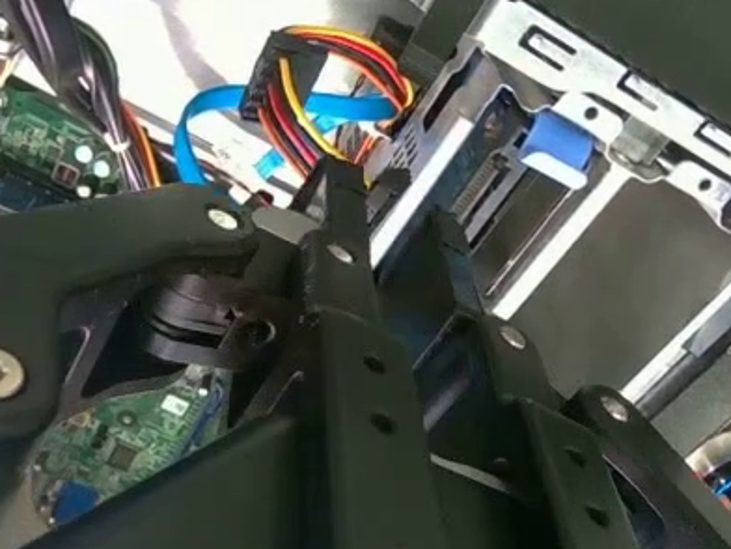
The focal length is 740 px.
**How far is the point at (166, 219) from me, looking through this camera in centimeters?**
about 10.2 cm

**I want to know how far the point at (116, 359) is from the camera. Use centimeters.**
about 9.9 cm

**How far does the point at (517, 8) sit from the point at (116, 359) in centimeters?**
about 10.7 cm

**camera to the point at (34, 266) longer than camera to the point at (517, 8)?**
nope

